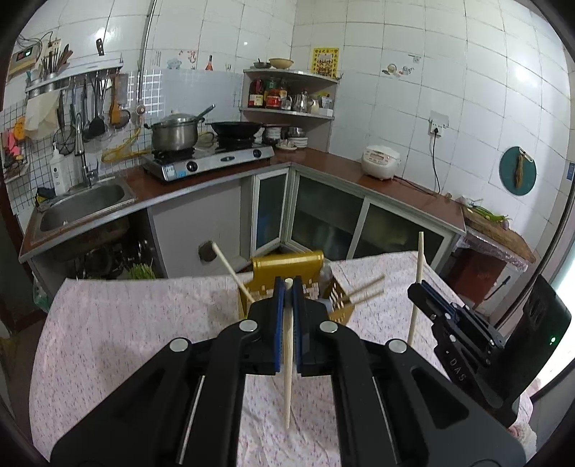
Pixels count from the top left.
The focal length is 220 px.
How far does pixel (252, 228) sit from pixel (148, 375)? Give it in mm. About 1299 mm.
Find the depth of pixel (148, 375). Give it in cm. About 4.9 cm.
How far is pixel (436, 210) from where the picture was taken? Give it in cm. About 100.2 cm.
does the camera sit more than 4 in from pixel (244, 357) No.
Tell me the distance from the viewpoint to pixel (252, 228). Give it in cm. About 133.5 cm.
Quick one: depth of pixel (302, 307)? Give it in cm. About 9.2 cm.
